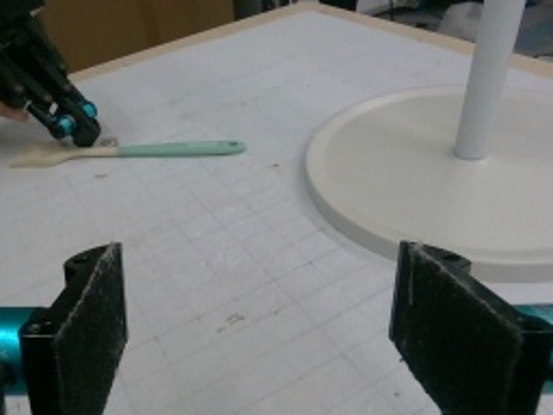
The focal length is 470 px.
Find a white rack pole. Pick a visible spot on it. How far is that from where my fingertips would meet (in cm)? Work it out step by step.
Where the fingertips would meet: at (249, 285), depth ≈ 11.2 cm
White rack pole: at (482, 72), depth ≈ 26.1 cm
Forward = object depth − fingertip depth = 26.1 − 11.2 = 14.9 cm
Right of the fingertips ≈ 14.3 cm
Down from the fingertips ≈ -11.1 cm
Total distance = √(forward² + right² + down²) = √(14.9² + 14.3² + (-11.1)²) = 23.4 cm
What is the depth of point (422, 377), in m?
0.094
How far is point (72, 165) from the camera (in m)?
0.391
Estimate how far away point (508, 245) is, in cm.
23.5
